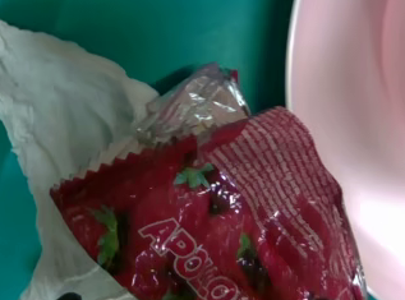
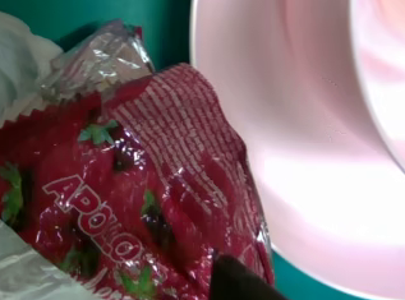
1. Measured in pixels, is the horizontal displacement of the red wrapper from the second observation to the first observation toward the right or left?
right
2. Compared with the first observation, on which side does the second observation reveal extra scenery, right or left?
right
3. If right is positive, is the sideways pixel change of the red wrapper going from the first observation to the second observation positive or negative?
negative
